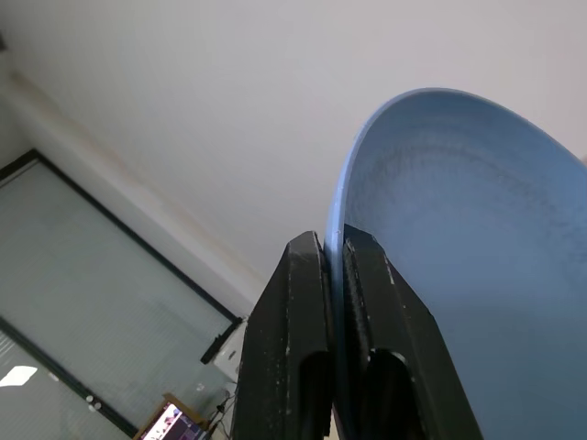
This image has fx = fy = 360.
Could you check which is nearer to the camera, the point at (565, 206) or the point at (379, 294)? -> point at (379, 294)
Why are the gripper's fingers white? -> The gripper's fingers are black, not white.
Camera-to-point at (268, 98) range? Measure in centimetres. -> 87.3
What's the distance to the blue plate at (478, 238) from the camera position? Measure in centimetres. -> 16.4
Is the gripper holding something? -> Yes, it is.
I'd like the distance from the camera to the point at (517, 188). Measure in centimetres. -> 17.8
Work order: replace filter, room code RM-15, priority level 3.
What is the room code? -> The room code is RM-15.
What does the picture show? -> A black gripper holds a blue plate by its rim in a room with a pale wall or ceiling and glass panels at the left.
